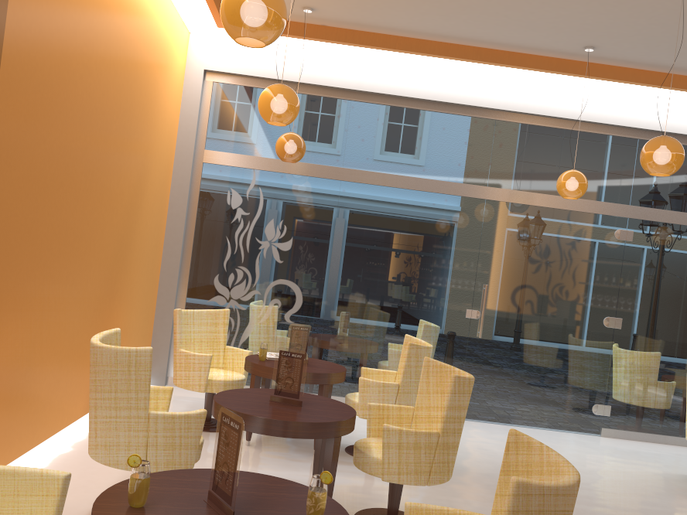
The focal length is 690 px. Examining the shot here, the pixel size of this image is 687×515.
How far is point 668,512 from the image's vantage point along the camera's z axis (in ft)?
17.0

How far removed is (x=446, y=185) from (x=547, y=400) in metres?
2.68

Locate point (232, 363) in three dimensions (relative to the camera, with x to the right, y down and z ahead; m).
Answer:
(-1.03, 0.98, 6.36)

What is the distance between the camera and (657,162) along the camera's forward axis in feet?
16.0

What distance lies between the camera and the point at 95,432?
3656 millimetres

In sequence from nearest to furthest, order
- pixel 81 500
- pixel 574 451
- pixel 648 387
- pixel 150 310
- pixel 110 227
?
pixel 81 500, pixel 110 227, pixel 574 451, pixel 150 310, pixel 648 387

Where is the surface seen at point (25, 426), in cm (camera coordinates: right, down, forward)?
(-203, 108, 435)

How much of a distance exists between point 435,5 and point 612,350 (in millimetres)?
4274

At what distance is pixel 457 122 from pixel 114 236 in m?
3.99

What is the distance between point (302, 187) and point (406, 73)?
1.70 m

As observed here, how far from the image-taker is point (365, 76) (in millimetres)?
7597

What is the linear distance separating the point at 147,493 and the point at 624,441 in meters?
6.72

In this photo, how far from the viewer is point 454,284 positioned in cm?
769

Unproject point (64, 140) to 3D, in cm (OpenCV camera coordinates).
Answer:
(-180, -75, 444)

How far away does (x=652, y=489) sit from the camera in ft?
19.0

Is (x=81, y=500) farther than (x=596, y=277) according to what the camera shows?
No

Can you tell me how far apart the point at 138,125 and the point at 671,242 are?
587cm

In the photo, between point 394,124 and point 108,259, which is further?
point 394,124

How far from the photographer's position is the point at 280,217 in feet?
25.1

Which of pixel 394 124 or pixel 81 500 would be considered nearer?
pixel 81 500

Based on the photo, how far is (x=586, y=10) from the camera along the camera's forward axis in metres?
5.94

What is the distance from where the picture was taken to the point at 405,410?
15.0ft

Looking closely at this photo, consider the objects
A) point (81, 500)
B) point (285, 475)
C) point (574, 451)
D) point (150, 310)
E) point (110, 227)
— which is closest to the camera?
point (81, 500)
